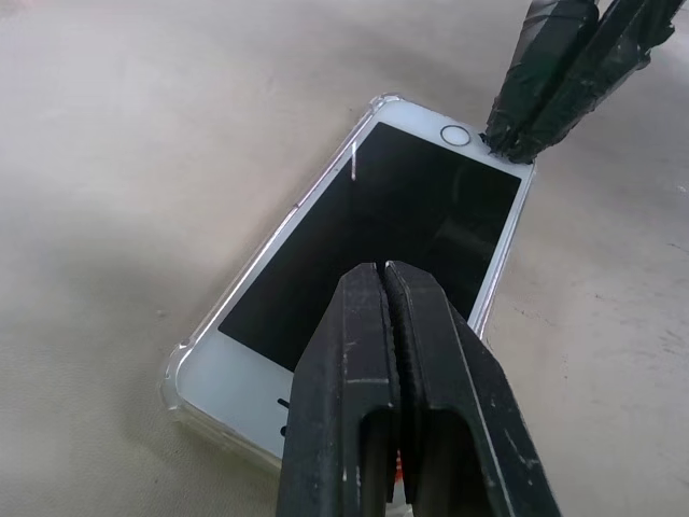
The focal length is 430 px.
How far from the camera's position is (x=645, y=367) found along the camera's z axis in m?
0.127

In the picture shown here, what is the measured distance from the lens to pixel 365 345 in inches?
2.53

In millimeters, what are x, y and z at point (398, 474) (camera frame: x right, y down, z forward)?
(9, 35, 69)

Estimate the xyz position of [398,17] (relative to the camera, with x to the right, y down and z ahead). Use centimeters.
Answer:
(2.6, -11.7, 20.3)

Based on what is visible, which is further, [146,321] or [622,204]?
[622,204]

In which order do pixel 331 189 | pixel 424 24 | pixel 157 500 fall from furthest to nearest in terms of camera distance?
pixel 424 24
pixel 331 189
pixel 157 500

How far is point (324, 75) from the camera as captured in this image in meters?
0.176

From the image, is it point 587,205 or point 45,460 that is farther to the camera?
point 587,205

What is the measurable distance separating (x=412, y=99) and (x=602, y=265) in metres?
0.096

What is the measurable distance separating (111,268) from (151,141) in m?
0.052

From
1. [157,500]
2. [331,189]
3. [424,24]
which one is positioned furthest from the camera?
[424,24]

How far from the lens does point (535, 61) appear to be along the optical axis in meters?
0.118

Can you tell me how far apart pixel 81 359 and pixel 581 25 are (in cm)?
15.5

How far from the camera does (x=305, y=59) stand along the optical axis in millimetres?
179

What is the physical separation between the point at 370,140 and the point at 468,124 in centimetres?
4.7

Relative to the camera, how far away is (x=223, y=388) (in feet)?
0.329

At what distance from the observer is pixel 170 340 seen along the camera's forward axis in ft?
0.358

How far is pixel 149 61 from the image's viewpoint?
164 millimetres

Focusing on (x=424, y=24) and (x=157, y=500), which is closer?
(x=157, y=500)

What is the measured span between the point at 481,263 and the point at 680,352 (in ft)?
0.229

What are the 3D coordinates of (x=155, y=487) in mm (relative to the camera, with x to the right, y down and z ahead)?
(-41, 50, 92)

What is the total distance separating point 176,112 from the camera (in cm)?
15.4

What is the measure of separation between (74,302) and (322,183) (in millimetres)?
78
